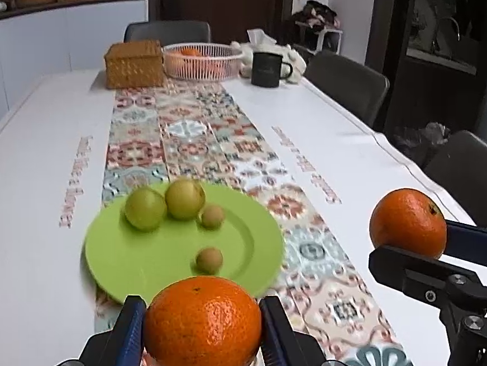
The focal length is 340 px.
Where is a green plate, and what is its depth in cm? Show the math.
Position in the image: (126, 260)
Endpoints: (84, 249), (282, 236)
Size in the image = sqrt((282 - 84)^2 + (249 - 236)^2) = 198 px
True size ≈ 21.6 cm
Depth = focal length * true size / size in the image = 340 * 21.6 / 198 = 37.1 cm
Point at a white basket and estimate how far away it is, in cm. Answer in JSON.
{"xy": [219, 62], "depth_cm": 88.2}
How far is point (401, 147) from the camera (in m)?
1.93
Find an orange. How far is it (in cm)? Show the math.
Position in the image: (204, 323)
Endpoints: (147, 312), (257, 349)
Size in the image = sqrt((257 - 147)^2 + (349 - 312)^2) = 116 px
True size ≈ 3.6 cm
Depth = focal length * true size / size in the image = 340 * 3.6 / 116 = 10.6 cm
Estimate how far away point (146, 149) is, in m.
0.58
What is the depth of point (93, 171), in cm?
51.5
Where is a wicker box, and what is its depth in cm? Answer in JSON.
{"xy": [132, 62], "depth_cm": 82.0}
